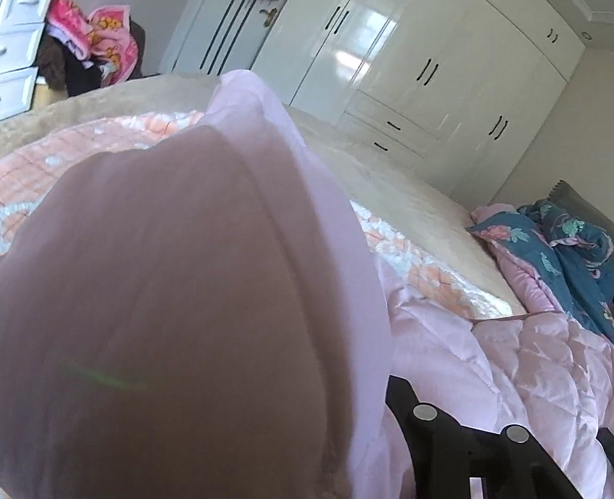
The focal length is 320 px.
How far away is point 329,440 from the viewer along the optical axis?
0.062 metres

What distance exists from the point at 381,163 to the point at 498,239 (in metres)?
0.593

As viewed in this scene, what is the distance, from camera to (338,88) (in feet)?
7.266

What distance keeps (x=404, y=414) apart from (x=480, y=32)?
2.851 m

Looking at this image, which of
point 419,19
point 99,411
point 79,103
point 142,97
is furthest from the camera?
point 419,19

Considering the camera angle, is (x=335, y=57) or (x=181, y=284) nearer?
(x=181, y=284)

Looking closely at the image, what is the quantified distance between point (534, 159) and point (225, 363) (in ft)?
10.059

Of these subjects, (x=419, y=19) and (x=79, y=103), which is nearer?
(x=79, y=103)

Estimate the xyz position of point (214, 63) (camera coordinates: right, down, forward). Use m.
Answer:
(-0.861, -1.773, 2.535)

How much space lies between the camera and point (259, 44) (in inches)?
93.88

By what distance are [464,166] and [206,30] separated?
2654 mm

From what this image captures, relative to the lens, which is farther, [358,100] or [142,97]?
[358,100]

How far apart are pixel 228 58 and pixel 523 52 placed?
261.6 cm

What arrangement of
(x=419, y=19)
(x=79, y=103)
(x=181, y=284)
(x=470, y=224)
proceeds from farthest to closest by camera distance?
(x=419, y=19) > (x=470, y=224) > (x=79, y=103) > (x=181, y=284)

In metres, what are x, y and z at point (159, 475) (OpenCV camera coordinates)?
(-0.030, 0.044, 0.046)

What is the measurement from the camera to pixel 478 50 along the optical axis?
1901 mm

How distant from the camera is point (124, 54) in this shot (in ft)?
4.493

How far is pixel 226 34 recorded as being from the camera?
2.378 meters

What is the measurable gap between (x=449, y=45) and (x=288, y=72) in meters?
1.289

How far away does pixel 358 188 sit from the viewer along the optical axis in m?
0.822

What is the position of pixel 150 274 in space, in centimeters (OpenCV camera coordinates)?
(-3.9, 0.6, 7.3)

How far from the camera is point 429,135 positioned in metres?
2.355

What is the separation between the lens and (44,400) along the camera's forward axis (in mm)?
45
